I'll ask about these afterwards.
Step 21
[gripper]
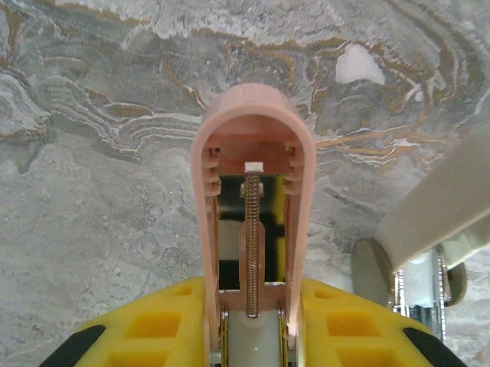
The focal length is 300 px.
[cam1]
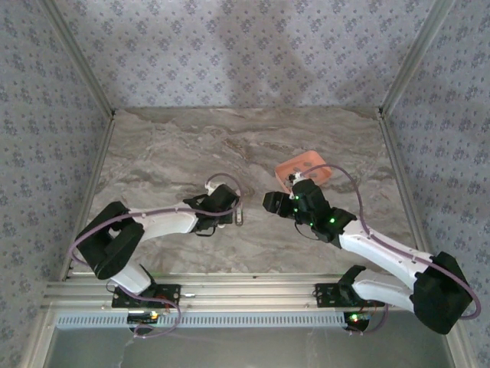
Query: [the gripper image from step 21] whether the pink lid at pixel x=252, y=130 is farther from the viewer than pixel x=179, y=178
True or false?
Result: False
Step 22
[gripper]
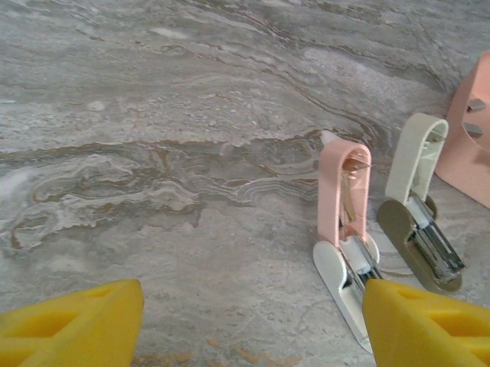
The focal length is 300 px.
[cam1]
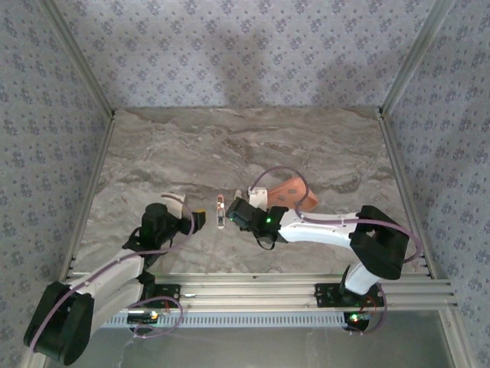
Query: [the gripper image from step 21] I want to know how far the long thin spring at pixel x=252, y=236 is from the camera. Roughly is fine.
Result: 70 mm
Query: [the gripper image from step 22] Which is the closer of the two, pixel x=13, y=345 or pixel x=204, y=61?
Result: Pixel x=13, y=345
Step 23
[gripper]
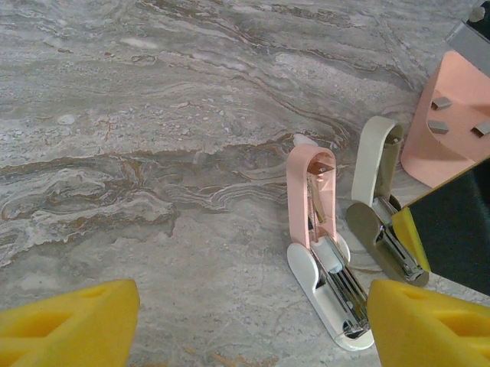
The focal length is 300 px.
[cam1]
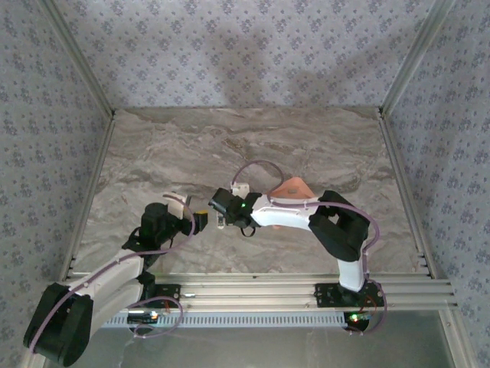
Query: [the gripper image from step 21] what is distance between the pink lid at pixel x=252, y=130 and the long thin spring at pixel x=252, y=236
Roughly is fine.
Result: 26 mm
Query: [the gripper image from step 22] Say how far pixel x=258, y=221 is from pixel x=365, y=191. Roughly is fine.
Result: 66 mm
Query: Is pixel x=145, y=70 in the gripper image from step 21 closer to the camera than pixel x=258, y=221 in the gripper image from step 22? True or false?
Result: True
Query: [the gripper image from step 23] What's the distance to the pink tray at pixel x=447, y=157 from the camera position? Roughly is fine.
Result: 223 mm
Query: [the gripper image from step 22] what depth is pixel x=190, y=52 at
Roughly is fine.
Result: 271 mm
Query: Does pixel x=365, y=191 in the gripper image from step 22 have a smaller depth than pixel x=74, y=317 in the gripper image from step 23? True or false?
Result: False
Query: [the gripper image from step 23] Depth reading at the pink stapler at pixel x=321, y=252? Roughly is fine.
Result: 171 mm
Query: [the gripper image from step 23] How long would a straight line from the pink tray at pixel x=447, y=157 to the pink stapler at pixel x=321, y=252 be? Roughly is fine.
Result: 134 mm
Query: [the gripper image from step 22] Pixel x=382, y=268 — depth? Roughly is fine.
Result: 188 mm
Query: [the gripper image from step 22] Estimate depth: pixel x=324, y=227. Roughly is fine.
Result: 164 mm
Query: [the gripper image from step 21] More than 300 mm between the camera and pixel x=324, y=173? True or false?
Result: False
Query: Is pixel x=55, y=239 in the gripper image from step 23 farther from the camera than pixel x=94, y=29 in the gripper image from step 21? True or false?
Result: True
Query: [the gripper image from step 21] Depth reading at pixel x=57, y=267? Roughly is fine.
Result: 104 mm
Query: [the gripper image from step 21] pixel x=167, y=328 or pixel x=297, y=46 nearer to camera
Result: Pixel x=167, y=328
